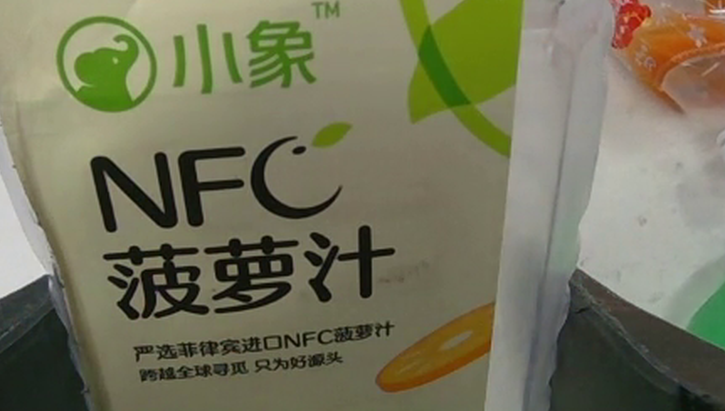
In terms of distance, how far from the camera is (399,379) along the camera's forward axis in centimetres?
9.6

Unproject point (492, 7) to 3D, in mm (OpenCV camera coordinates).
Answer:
(13, -20, 72)

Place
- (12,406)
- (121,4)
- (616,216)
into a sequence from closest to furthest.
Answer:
(121,4) < (12,406) < (616,216)

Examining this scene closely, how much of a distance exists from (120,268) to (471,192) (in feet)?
0.131

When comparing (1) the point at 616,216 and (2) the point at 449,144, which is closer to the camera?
(2) the point at 449,144

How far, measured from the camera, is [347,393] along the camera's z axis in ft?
0.314

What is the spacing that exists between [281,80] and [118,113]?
17 mm

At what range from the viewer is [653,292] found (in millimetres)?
398

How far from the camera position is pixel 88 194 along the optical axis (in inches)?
3.00

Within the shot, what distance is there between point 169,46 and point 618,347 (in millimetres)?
64

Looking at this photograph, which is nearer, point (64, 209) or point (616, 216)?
point (64, 209)

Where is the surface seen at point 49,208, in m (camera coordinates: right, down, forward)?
(-0.033, 0.000, 0.077)

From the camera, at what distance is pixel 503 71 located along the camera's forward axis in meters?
0.075

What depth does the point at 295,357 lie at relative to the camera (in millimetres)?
91

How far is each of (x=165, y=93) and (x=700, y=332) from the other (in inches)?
13.88

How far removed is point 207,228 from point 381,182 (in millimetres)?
20

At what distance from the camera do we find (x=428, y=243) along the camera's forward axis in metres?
0.084

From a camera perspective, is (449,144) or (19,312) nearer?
(449,144)

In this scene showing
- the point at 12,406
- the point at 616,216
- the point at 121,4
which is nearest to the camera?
the point at 121,4

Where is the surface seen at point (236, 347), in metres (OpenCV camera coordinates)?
(-0.015, 0.017, 0.089)

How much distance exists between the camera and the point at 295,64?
7.1cm

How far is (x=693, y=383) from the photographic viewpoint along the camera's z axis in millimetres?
79
